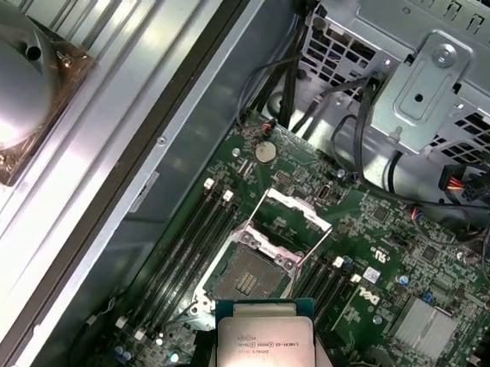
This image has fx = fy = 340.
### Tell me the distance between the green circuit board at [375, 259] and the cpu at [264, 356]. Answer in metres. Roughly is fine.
0.21 m

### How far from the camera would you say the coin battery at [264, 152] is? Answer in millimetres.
319 mm

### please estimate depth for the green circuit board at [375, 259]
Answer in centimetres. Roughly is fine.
32 cm

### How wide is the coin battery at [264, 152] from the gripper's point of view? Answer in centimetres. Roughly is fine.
2 cm

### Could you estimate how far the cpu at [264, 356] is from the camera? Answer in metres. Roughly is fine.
0.14 m

